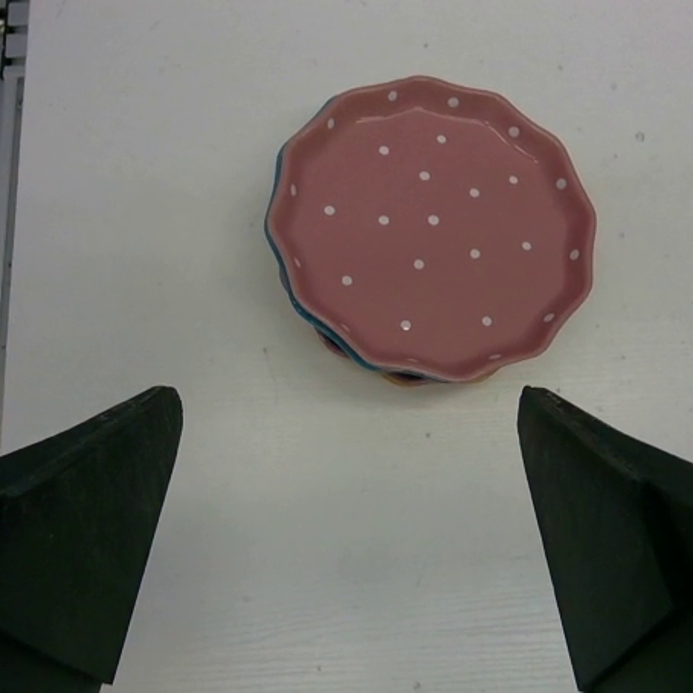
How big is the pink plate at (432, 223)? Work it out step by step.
Actual size: about 19.1 cm
Opposite edges: (310, 124), (557, 330)
Apparent size = sqrt((557 - 310)^2 + (330 - 124)^2) = 322 px
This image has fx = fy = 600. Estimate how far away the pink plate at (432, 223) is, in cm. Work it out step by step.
Depth = focal length * actual size / apparent size = 600 * 19.1 / 322 = 35.6 cm
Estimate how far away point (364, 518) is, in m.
0.383
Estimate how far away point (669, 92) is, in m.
0.458
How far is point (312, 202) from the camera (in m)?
0.351
